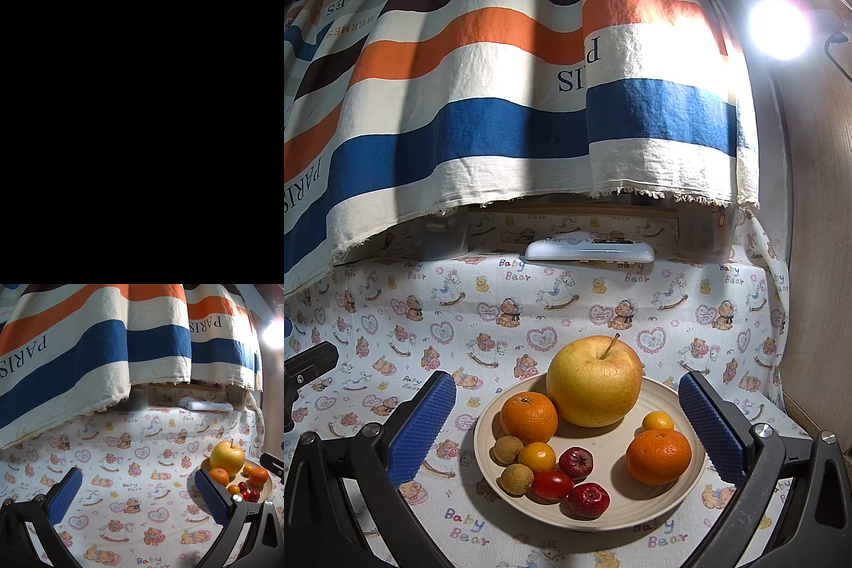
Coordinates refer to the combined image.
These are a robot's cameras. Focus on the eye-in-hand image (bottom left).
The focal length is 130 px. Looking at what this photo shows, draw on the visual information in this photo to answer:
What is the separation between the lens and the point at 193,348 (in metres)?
0.305

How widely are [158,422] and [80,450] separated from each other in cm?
17.9

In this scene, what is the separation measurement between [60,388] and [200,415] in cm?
29.7

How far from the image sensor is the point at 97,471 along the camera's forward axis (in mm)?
273

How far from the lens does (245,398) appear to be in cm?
34.2

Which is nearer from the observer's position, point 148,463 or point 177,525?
point 177,525

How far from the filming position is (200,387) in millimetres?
444

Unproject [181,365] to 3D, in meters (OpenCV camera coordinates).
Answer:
(0.069, -0.104, 0.208)

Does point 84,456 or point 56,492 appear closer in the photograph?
point 56,492

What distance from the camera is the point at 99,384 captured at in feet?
0.479

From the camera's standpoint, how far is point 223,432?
33.7 centimetres

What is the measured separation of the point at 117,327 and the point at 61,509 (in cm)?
19.8

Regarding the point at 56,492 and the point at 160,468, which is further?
the point at 160,468

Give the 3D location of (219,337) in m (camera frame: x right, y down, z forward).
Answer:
(0.188, -0.212, 0.232)

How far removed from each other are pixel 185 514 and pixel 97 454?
21.2cm

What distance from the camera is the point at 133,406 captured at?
0.278 m

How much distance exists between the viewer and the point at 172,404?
367mm

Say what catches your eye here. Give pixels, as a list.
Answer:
- plate (268, 485)
